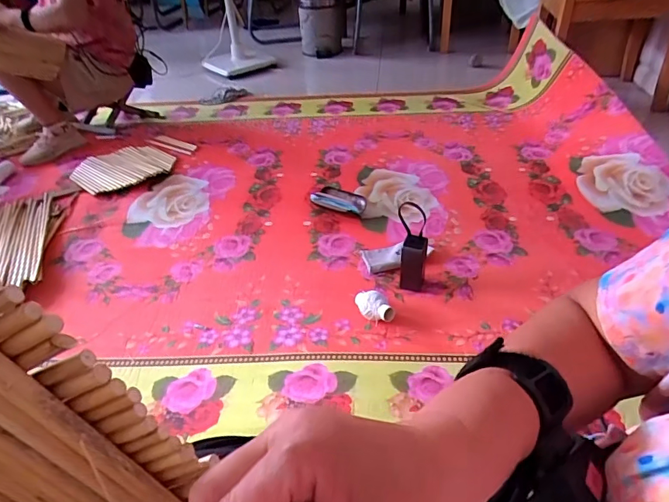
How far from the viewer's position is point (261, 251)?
1198mm

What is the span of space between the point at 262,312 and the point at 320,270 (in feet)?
0.603

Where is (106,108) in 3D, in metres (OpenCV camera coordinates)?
(-0.935, -0.584, 1.882)

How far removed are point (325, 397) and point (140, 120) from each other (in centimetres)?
155.9

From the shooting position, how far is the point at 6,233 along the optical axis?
1.275 m

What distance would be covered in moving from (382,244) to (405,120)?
0.690 metres

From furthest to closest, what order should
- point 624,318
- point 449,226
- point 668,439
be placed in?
1. point 449,226
2. point 624,318
3. point 668,439

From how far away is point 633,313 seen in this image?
28.5cm

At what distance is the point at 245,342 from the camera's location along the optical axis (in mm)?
969

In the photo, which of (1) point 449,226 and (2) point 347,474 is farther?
(1) point 449,226

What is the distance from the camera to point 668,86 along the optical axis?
6.472 ft

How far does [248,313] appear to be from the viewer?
40.69 inches

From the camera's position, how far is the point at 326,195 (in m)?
1.289

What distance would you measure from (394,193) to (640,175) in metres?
0.693

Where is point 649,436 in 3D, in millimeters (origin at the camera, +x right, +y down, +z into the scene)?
(175, 103, 254)

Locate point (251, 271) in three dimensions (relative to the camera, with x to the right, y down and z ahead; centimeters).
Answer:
(-20.7, 5.0, 113.7)

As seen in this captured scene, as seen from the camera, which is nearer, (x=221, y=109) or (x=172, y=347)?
(x=172, y=347)

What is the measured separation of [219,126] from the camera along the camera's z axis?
69.67 inches

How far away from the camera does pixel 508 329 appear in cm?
97.5

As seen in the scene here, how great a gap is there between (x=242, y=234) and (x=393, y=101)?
0.911m

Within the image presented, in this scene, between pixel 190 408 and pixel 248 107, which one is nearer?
pixel 190 408

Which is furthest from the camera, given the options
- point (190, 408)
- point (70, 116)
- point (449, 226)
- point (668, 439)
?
point (70, 116)

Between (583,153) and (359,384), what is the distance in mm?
1115
